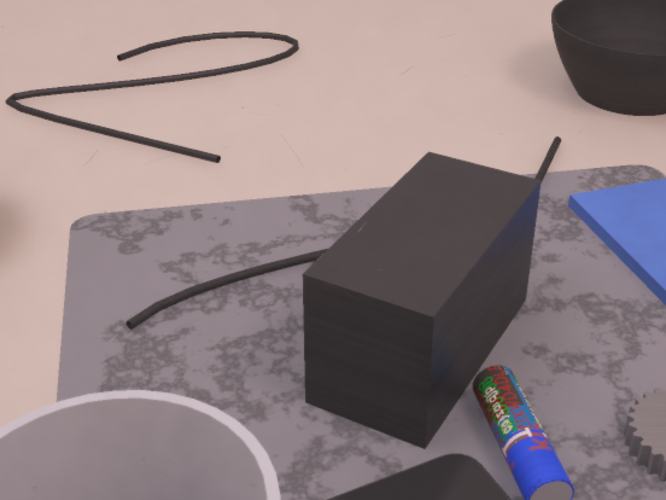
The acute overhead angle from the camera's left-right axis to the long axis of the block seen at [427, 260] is 60°.
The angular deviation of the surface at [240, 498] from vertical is 6°.
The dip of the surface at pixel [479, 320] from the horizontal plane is 90°.
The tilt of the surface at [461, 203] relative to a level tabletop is 0°.
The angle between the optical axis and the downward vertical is 56°.
